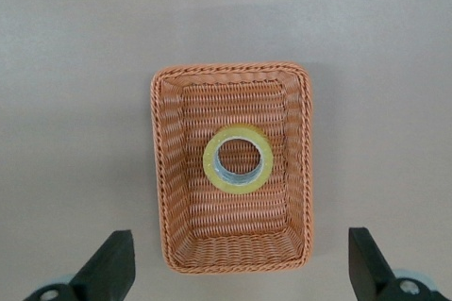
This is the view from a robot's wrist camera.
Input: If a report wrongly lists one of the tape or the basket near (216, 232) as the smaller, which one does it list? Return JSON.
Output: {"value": "the basket"}
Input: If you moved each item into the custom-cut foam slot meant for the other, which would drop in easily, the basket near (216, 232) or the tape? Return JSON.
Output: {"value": "the tape"}
